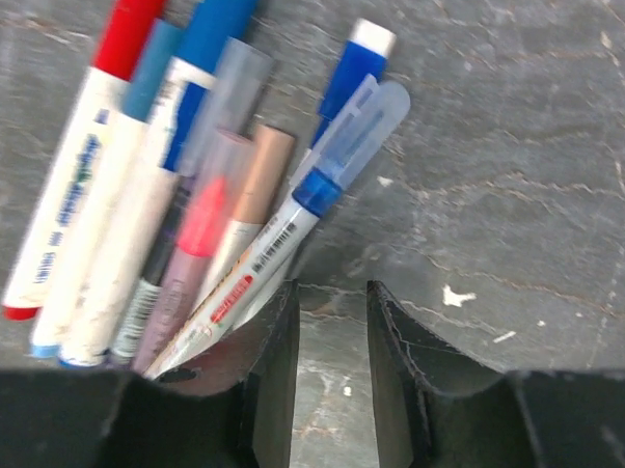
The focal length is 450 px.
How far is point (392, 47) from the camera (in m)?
0.139
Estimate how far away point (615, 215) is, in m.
0.144
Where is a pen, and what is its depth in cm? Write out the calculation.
Pixel: (137, 9)
Endpoints: (58, 143), (99, 159)
Size in pixels = √((99 - 58)² + (159 - 143)²) = 44 px
Actual size ≈ 1.3 cm
Distance from the camera = focal length · actual size / size in pixels = 450 · 1.3 / 44 = 13.3 cm
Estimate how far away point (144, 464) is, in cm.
3.7
